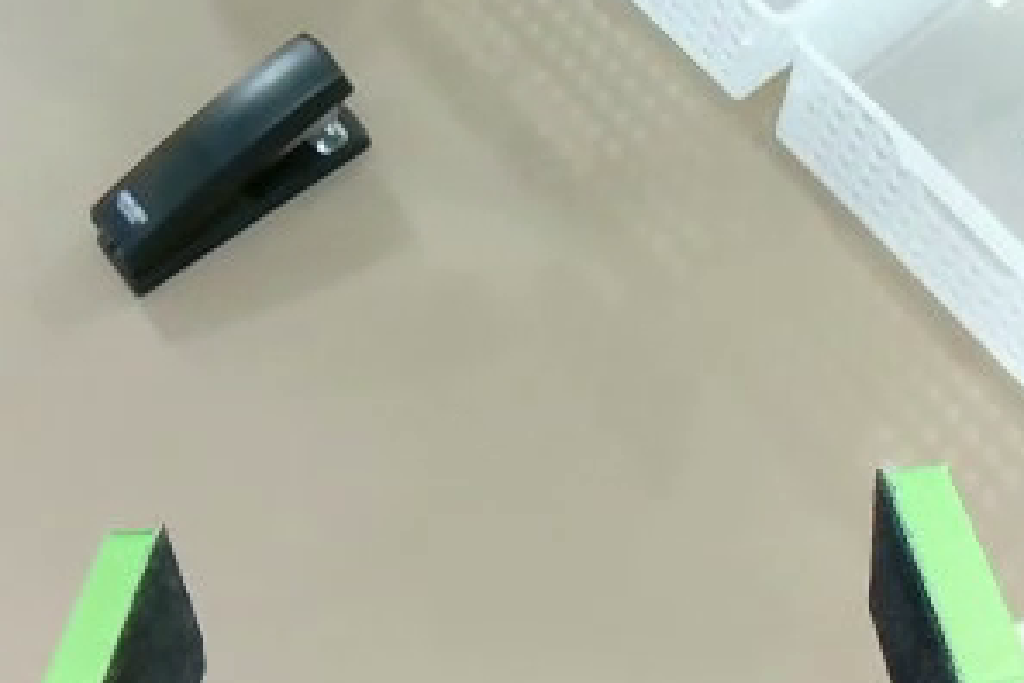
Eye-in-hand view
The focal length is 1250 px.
The physical length of the stapler comes to roughly 11.6 cm.
From the viewpoint of this photo, the stapler is 47.6 cm away.
